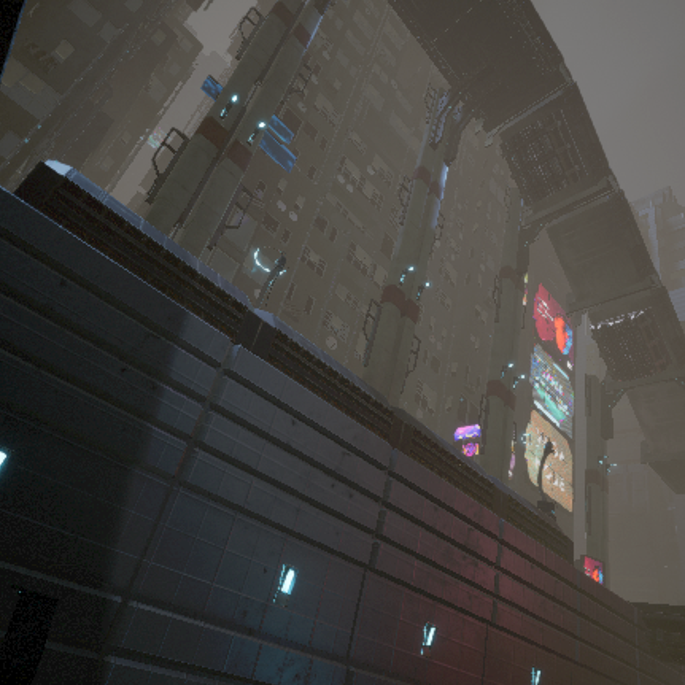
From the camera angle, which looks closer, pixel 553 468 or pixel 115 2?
pixel 115 2

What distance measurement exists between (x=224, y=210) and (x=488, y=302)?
2774cm

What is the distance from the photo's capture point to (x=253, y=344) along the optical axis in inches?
526

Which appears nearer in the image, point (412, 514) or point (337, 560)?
point (337, 560)

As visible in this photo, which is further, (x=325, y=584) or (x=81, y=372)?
(x=325, y=584)

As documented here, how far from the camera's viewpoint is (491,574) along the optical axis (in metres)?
16.8

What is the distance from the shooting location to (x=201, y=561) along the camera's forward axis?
10369mm

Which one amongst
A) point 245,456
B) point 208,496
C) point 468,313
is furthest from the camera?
point 468,313

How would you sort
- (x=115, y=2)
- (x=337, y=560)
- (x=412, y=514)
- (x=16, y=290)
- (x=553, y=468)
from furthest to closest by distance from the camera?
(x=553, y=468) → (x=115, y=2) → (x=412, y=514) → (x=337, y=560) → (x=16, y=290)

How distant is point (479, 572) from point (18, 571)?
44.1 ft

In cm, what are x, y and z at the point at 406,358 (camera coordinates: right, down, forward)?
(299, 83, 2394)

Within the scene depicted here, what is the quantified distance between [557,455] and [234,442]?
132 feet

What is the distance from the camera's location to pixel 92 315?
10.2 metres

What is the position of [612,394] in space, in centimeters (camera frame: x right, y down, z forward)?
(2058, 412, 3873)

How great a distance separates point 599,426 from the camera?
38397 mm

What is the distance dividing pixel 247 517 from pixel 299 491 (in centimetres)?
151

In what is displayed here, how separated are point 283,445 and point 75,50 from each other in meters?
23.0

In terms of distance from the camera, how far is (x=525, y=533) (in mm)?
19901

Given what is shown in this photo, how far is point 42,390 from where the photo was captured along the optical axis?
9.13 metres

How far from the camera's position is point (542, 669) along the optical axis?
17.6 m

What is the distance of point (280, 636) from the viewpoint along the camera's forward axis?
11091 millimetres

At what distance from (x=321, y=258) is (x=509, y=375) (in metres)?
13.5

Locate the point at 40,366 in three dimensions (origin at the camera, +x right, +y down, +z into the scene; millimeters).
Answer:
(-5605, 471, 9379)
